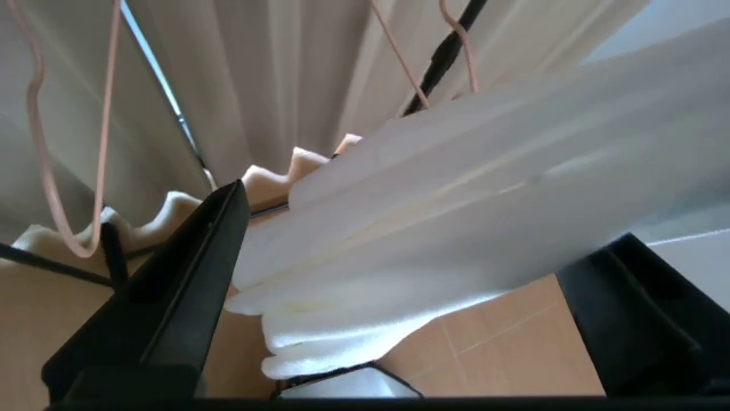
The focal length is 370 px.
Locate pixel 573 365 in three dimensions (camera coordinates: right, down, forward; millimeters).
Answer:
(737, 553, 1289)

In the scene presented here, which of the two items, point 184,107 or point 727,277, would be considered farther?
point 727,277

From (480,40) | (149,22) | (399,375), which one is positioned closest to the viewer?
(149,22)

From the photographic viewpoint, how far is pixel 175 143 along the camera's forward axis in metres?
0.851

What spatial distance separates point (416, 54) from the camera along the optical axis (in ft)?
3.119

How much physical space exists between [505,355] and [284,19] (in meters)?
1.205

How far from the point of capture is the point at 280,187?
1310 mm

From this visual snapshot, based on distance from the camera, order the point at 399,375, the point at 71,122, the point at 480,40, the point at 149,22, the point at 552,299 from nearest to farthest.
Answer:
1. the point at 149,22
2. the point at 71,122
3. the point at 480,40
4. the point at 399,375
5. the point at 552,299

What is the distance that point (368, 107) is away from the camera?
47.56 inches

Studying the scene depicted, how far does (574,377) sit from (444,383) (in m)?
0.477

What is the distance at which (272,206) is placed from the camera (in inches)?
50.54

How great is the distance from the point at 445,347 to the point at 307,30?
103.0cm

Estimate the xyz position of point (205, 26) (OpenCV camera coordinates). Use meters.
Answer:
(-0.268, -0.311, 0.634)

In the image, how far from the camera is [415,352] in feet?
3.971

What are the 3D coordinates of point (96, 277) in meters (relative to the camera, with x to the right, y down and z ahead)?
(-0.673, 0.178, 0.933)

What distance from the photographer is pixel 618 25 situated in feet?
3.993

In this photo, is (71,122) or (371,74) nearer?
(71,122)

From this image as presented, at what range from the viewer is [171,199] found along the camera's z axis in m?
1.219

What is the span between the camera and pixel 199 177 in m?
1.042

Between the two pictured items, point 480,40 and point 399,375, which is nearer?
point 480,40

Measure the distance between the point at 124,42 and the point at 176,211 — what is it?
0.750 meters

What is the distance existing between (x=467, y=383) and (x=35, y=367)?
1.258m

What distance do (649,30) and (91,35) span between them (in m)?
1.492
